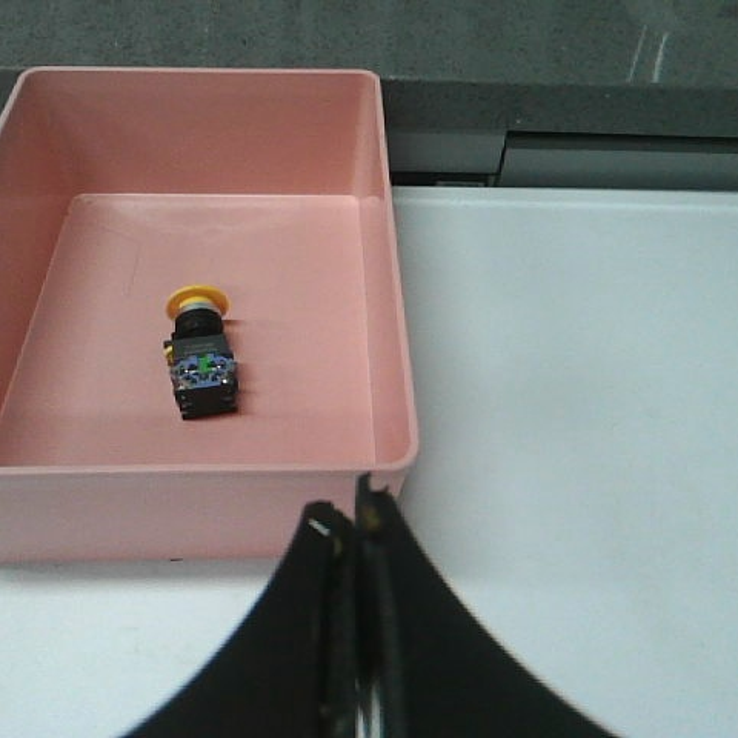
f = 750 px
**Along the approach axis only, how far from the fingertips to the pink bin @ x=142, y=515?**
20.0 centimetres

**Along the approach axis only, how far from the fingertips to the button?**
31.4 centimetres

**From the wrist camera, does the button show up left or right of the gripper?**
Left

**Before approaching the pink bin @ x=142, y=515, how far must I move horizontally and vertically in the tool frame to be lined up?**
Left 9.4 centimetres / down 12.1 centimetres

